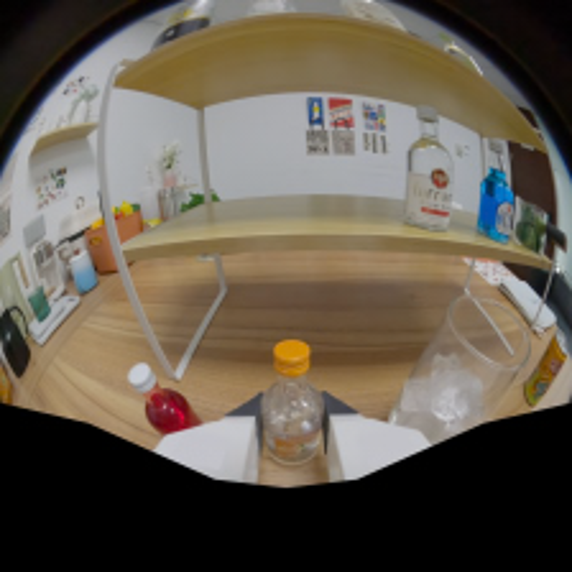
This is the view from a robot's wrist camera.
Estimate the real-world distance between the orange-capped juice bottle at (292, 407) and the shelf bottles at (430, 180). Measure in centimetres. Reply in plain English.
In the real scene, the orange-capped juice bottle at (292, 407) and the shelf bottles at (430, 180) are separated by 16.2 cm, point to point.

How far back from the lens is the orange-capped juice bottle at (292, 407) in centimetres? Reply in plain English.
The depth of the orange-capped juice bottle at (292, 407) is 10.1 cm.

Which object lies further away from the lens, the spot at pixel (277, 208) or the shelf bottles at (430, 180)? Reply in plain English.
Measured from the camera, the farther of the spot at pixel (277, 208) and the shelf bottles at (430, 180) is the spot at pixel (277, 208).

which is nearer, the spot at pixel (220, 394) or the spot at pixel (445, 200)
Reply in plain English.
Comparing the spot at pixel (220, 394) with the spot at pixel (445, 200), the nearer to the camera is the spot at pixel (445, 200).

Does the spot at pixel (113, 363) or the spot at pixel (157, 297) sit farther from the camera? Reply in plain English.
Depth comparison of the spot at pixel (113, 363) and the spot at pixel (157, 297): the farther is the spot at pixel (157, 297).

